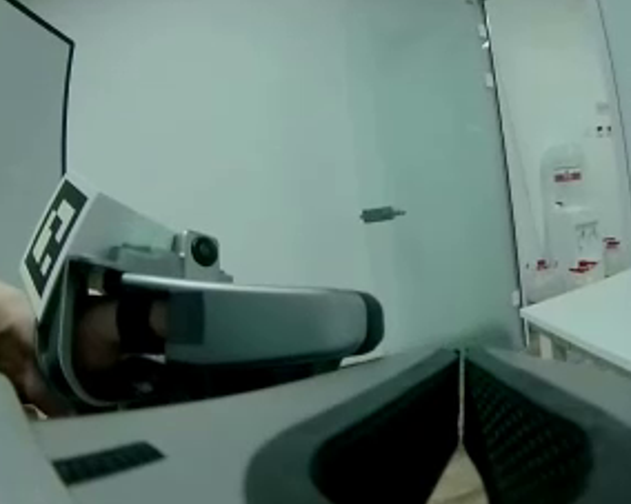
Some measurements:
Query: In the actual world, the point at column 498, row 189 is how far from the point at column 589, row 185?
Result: Estimated: 0.67 m.
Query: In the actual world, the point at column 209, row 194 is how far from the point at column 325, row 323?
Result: Estimated: 1.75 m.
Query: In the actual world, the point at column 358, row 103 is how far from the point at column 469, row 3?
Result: Estimated: 0.98 m.
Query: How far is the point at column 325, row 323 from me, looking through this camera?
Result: The camera is 0.12 m from the point at column 325, row 323.
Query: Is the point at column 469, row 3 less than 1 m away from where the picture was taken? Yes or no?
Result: no
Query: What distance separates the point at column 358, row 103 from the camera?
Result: Maybe 1.65 m.
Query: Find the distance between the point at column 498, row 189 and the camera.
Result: Depth: 1.63 m.
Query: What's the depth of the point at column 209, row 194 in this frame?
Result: About 1.76 m.
